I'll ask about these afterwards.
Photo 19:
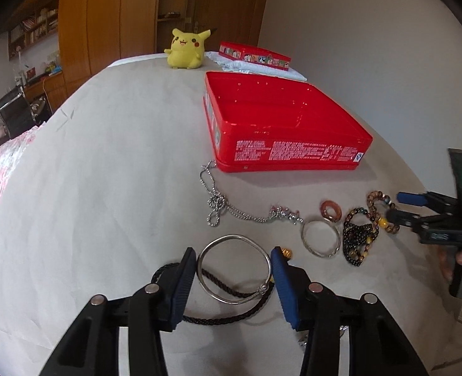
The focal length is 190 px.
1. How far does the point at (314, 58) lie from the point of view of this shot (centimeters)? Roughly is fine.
approx. 127 centimeters
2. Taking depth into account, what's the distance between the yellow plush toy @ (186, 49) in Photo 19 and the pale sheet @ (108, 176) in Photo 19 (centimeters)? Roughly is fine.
approx. 53 centimeters
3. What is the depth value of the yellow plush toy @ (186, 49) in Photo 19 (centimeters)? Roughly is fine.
approx. 50 centimeters
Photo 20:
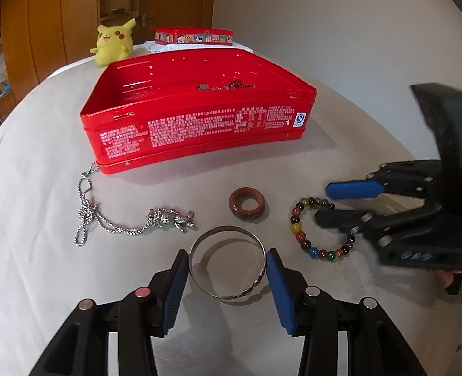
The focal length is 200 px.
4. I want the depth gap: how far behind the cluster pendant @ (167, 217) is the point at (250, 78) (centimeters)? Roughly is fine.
approx. 18 centimeters
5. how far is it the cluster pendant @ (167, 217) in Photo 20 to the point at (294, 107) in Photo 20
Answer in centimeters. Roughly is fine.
approx. 17 centimeters
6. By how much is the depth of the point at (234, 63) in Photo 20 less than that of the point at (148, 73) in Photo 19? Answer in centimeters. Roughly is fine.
17 centimeters
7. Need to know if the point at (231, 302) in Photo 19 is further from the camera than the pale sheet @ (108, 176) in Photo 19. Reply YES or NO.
NO
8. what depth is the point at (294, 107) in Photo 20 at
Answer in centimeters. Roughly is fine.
approx. 20 centimeters
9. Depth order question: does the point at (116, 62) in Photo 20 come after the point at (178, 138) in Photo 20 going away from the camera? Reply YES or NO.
YES
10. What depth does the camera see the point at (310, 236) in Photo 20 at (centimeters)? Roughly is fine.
approx. 15 centimeters
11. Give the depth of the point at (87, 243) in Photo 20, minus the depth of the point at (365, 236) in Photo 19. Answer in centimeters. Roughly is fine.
-5 centimeters
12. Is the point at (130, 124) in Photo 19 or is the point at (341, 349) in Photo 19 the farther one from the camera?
the point at (130, 124) in Photo 19
